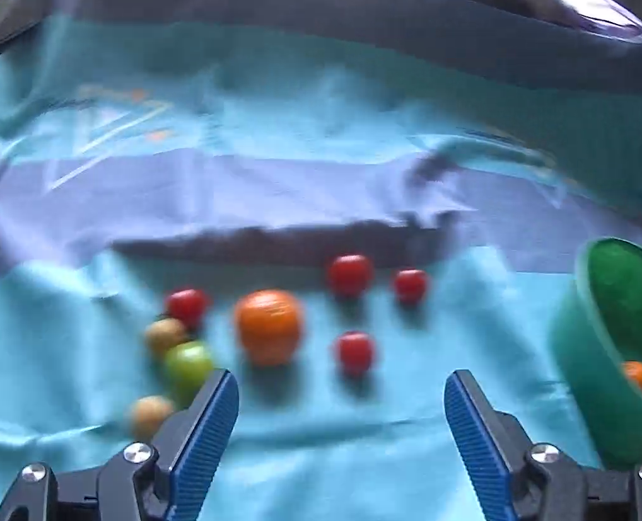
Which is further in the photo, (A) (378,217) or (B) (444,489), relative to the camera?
(A) (378,217)

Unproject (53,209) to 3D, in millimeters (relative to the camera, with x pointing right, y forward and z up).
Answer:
(-243, 288, 49)

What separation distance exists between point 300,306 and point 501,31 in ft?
1.897

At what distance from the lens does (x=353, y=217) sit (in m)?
0.300

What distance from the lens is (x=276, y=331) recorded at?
0.217 meters

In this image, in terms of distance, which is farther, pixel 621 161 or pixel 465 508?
pixel 621 161

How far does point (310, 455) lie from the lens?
0.652 ft

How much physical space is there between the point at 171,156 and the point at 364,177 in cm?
19.5

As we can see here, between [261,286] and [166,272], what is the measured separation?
0.068m

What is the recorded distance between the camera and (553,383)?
213mm

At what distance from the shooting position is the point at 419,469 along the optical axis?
20.0 centimetres

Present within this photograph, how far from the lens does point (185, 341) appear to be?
0.230 meters

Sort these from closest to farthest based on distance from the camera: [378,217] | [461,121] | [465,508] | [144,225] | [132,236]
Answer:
[465,508], [132,236], [144,225], [378,217], [461,121]

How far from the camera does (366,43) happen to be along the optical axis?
0.517m

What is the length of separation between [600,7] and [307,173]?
2.354ft

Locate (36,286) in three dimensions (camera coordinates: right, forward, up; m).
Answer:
(-0.194, 0.211, -0.015)

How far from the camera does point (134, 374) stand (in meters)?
0.207

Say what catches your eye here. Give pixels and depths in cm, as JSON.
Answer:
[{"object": "green bowl", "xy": [598, 371], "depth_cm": 19.1}]
